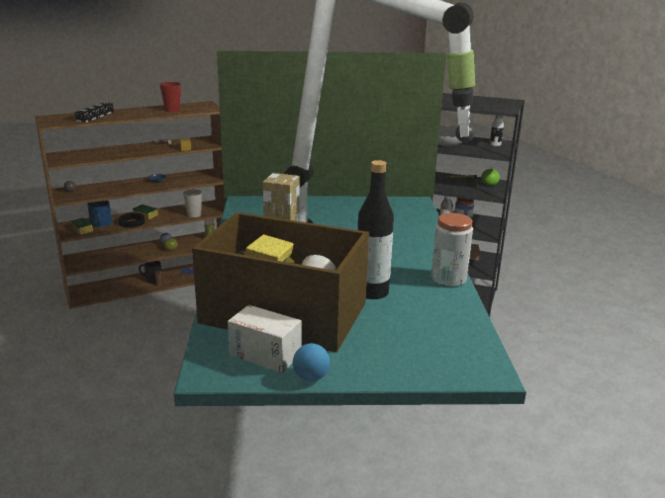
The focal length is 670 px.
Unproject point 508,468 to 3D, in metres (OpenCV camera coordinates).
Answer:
(0.541, 0.679, 2.069)

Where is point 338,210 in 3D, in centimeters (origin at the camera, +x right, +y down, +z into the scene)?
(1.8, -11.0, 192.8)

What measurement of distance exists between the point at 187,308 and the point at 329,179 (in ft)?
3.857

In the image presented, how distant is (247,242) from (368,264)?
27.1cm

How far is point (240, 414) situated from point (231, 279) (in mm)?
1109

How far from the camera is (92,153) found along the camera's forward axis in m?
2.764

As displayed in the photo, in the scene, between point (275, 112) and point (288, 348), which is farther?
point (275, 112)

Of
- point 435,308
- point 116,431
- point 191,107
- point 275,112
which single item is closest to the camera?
point 435,308

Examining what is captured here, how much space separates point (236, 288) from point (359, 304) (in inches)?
10.60

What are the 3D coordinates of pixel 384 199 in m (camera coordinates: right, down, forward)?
(0.108, -0.104, 1.390)

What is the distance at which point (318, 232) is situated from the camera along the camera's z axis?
1.403 m

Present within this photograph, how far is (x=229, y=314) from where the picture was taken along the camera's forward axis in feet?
4.342

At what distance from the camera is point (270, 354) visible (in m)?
1.207

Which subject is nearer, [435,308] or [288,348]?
[288,348]

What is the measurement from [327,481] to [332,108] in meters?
1.107

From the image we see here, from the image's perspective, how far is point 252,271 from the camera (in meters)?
1.262

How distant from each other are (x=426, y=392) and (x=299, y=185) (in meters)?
0.700

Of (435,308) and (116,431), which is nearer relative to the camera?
(435,308)

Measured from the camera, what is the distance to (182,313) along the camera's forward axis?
285.2cm

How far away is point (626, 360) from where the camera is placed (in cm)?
261.9

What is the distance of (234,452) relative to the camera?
2102 mm

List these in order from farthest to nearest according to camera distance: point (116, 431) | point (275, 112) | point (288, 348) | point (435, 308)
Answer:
point (116, 431) > point (275, 112) > point (435, 308) > point (288, 348)

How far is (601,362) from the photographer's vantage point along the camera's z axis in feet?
8.539
